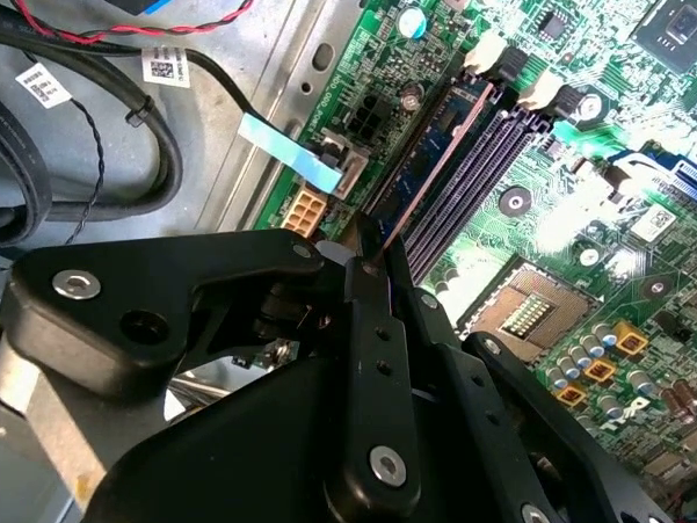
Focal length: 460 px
The ram at pixel (x=441, y=154) and pixel (x=539, y=454): distance? Give it in inches. Round it. Digits only.
3
Estimate depth: pixel (x=522, y=122). Give it in inches. Round it. Digits only.
6
At what distance from the camera does the ram at pixel (x=441, y=154) appear? Give it in inches. Round it. Digits only.
5
How far away from the viewer does pixel (x=593, y=176) sit? Give it in inches. Round it. Digits only.
6
